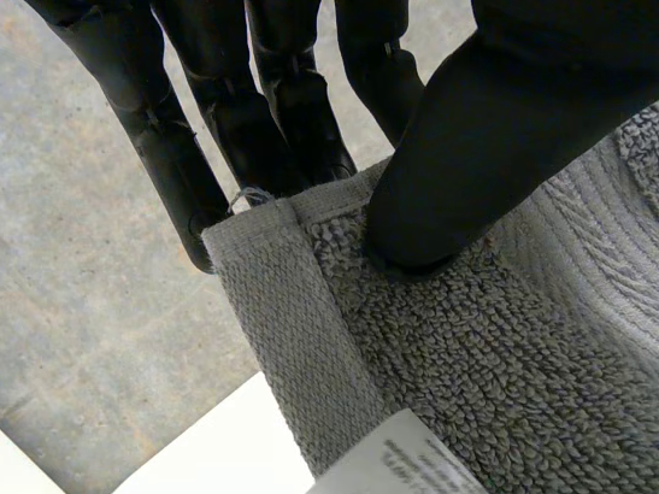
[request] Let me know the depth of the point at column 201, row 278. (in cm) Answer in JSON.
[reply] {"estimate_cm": 54.1}
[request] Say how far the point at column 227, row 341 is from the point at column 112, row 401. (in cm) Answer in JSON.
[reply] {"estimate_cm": 13.7}
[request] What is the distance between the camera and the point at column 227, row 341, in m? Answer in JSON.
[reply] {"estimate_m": 0.550}
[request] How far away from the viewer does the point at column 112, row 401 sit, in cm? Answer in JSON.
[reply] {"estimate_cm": 52.5}
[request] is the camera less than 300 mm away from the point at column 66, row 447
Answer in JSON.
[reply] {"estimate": false}
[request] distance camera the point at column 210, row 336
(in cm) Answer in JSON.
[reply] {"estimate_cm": 54.6}
